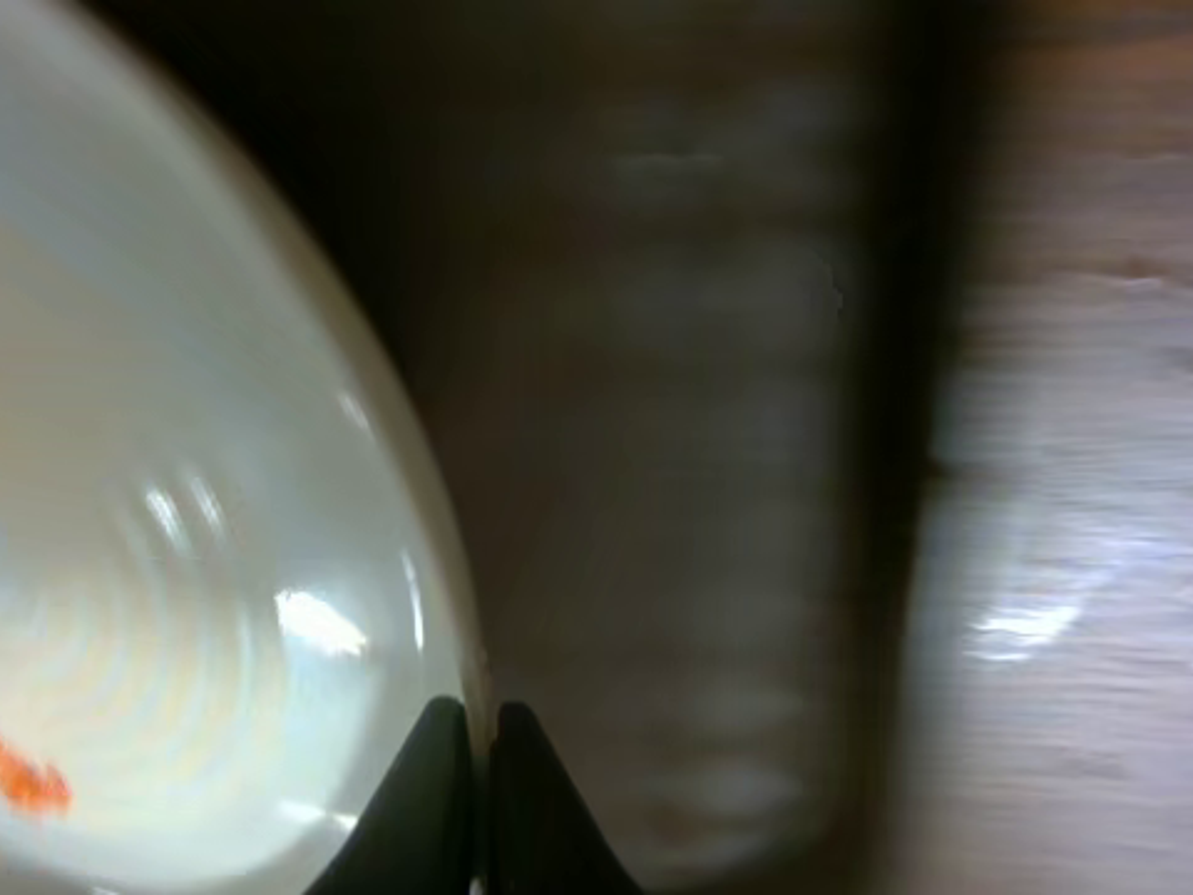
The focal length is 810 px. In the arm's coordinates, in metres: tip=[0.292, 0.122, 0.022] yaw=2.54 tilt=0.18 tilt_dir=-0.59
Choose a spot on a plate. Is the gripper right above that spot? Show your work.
Plate: pixel (83, 610)
Spot straight below the gripper: (514, 590)
Offset right in the image ≈ -0.069 m
Offset up in the image ≈ -0.009 m
Image right, in the arm's axes = (cos(yaw), sin(yaw)) = (cos(2.54), sin(2.54)) = (-0.824, 0.566)
Image up, in the arm's axes = (-sin(yaw), cos(yaw)) = (-0.566, -0.824)
Move = offset right * image right + offset up * image up = -0.069 * (-0.824, 0.566) + (-0.009) * (-0.566, -0.824) = (0.062, -0.032) m
Target = tip + move = (0.292, 0.122) + (0.062, -0.032) = (0.354, 0.090) m
Length of the move = sqrt(0.062^2 + (-0.032)^2) = 0.070 m
Lined up (within 0.02 m)? 0.070 >= 0.02, so no
